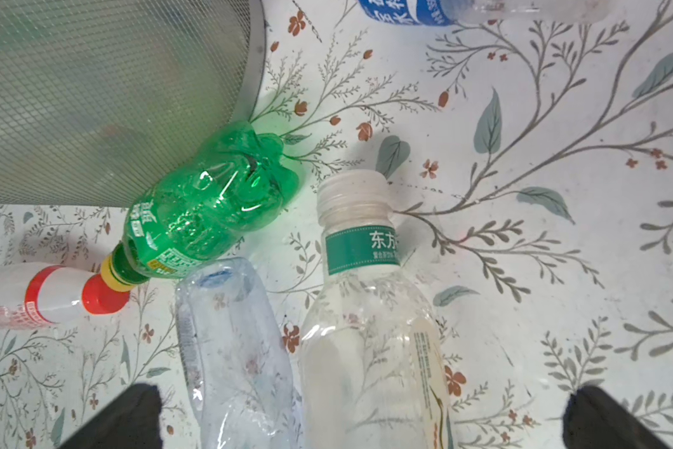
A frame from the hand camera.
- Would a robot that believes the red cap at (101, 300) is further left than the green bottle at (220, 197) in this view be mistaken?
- No
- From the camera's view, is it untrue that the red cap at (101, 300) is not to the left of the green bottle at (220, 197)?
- Yes
